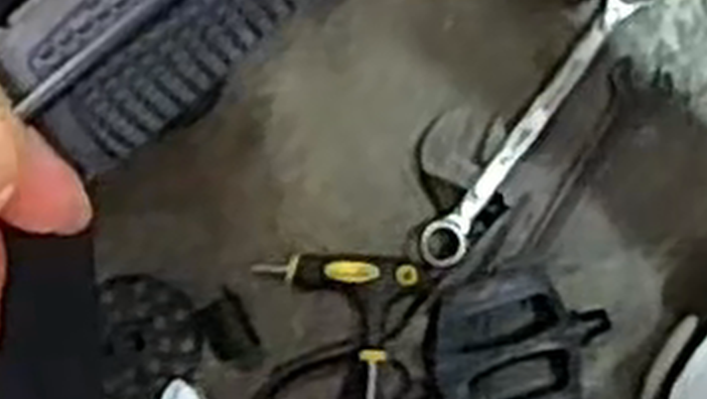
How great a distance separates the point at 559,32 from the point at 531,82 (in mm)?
32

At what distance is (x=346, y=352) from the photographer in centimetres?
88.9

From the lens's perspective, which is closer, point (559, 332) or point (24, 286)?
point (24, 286)

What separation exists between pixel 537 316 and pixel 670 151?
123 mm

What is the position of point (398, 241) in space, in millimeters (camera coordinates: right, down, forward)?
(26, 24, 887)

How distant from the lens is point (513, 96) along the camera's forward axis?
87.7cm

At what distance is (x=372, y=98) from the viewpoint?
2.864 feet

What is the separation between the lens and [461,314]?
0.867 meters

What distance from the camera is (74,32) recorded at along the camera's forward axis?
26.0 centimetres

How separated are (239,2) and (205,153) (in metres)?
0.616

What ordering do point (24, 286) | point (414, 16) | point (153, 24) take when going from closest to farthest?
point (153, 24)
point (24, 286)
point (414, 16)

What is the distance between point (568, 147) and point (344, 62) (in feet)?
0.459

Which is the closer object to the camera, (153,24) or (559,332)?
(153,24)

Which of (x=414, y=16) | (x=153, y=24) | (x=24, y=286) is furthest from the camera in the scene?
(x=414, y=16)

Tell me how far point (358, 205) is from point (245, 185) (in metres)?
0.067

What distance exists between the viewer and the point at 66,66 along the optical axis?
0.846 ft

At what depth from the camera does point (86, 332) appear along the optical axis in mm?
623

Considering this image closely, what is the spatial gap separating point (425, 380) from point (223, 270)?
13.4cm

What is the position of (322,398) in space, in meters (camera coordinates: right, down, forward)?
(-0.018, 0.117, 0.894)

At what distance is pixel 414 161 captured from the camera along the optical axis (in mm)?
878

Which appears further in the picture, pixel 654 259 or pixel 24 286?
pixel 654 259

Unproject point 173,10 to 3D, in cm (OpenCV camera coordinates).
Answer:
(-3.0, -3.2, 26.0)

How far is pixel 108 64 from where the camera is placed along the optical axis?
259 millimetres
